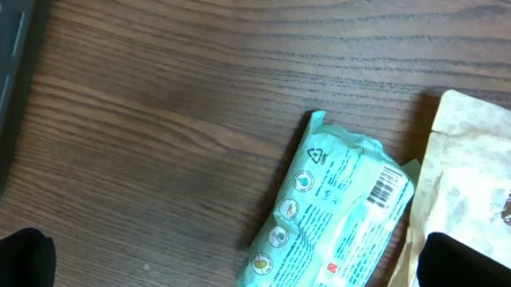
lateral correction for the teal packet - right
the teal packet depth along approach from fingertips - 0.100m
